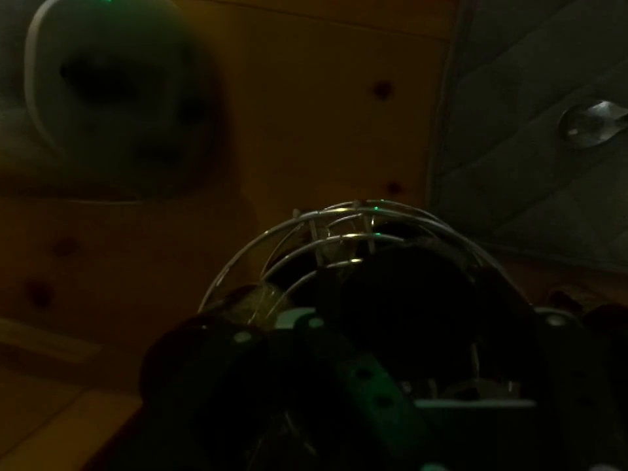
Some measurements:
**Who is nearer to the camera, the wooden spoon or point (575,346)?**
I can't answer that: there isn't a wooden spoon in the photo.

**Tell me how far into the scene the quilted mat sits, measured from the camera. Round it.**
About 36 cm.

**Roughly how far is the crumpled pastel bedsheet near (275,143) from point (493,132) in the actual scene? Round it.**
I don't see any crumpled pastel bedsheet in this image.

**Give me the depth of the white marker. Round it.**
No white marker in view, so I can't say.

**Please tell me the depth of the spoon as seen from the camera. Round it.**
About 33 cm from the camera.

